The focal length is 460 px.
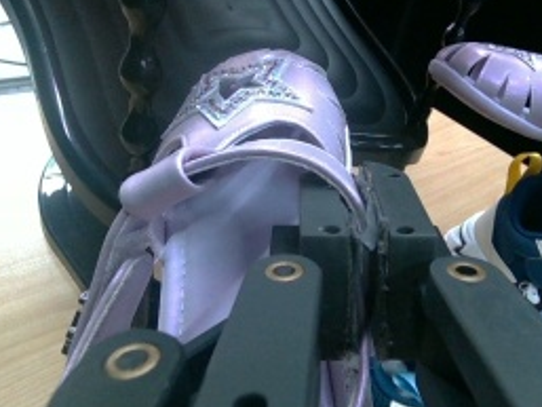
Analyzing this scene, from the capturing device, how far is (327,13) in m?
0.381

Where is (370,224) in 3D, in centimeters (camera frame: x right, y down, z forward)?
(2.1, 0.4, 9.4)

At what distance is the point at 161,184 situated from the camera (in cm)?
10.0

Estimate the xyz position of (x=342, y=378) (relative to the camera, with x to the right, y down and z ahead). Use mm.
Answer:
(15, 37, 96)

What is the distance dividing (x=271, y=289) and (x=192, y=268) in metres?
0.029

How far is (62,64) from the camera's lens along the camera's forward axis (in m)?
0.245

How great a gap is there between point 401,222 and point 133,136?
13.9 centimetres

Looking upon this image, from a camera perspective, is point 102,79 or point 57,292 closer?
point 102,79

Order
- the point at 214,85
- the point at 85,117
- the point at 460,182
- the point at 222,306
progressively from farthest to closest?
the point at 460,182 > the point at 85,117 > the point at 214,85 > the point at 222,306

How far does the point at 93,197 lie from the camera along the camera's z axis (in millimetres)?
220

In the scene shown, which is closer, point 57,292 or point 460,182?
point 57,292

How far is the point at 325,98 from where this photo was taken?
157 mm

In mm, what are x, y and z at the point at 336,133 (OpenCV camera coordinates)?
(20, -21, 140)

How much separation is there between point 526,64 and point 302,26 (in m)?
0.169

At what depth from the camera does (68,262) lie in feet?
1.027

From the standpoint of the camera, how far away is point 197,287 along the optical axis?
0.097 metres

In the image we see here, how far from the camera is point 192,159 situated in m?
0.105

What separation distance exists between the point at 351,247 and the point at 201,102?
2.99 inches

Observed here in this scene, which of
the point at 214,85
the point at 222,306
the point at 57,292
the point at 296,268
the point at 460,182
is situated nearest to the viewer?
the point at 296,268

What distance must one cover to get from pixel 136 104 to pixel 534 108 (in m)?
0.240

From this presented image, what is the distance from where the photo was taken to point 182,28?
303 mm

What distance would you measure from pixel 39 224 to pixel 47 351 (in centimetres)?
10.8

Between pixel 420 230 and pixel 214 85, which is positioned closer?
pixel 420 230
